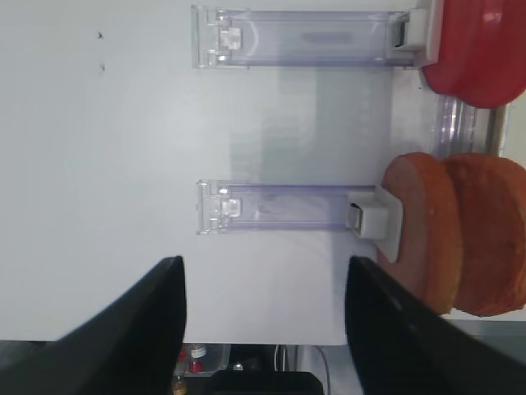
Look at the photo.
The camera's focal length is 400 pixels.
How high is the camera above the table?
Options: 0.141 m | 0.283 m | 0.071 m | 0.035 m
0.283 m

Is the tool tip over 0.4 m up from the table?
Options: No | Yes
No

